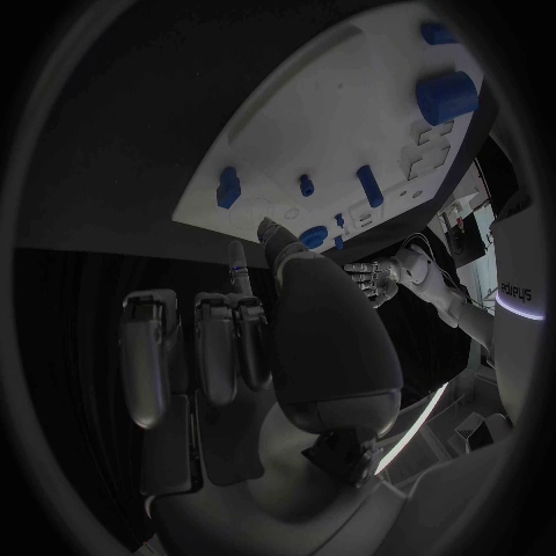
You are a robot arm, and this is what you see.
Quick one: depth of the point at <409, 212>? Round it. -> 12 inches
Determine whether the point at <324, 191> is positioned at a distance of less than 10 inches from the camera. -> yep
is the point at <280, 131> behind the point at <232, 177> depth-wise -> nope
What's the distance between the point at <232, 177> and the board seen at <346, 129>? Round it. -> 4 inches
